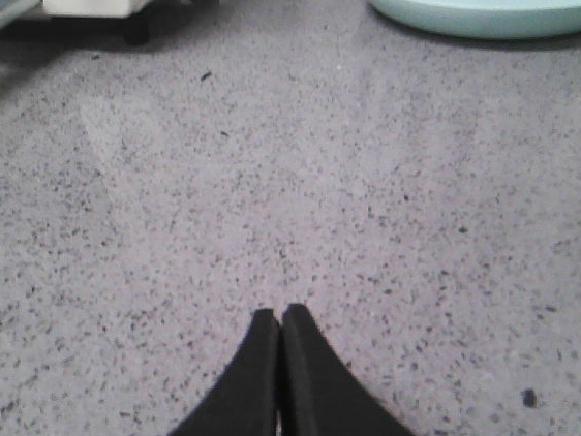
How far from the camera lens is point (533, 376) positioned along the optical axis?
0.150 m

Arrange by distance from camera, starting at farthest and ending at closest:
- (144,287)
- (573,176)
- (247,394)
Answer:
1. (573,176)
2. (144,287)
3. (247,394)

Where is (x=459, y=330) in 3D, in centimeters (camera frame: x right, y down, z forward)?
(5.4, 3.6, 16.3)

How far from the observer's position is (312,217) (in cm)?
20.9

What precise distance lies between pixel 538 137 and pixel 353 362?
6.14 inches

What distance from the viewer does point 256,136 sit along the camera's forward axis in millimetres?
260

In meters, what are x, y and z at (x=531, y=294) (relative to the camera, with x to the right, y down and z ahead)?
(0.081, 0.026, 0.173)

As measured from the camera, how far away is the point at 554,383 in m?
0.148

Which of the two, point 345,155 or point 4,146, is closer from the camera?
point 345,155

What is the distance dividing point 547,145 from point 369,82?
10.6 cm

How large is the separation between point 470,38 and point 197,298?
0.265m

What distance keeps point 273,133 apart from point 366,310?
0.402 feet

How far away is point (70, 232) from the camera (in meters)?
0.209

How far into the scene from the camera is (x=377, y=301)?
0.570 ft

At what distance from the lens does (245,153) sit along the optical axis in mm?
248

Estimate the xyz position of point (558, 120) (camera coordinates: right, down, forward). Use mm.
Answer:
(133, -49, 255)

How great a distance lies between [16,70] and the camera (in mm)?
340

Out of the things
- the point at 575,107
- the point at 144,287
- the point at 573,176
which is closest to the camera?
the point at 144,287

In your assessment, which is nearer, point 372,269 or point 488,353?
point 488,353

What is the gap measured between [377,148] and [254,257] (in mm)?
91

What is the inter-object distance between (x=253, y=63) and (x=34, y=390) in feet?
0.788

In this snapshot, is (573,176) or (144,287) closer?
(144,287)

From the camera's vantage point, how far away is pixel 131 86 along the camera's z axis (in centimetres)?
31.3
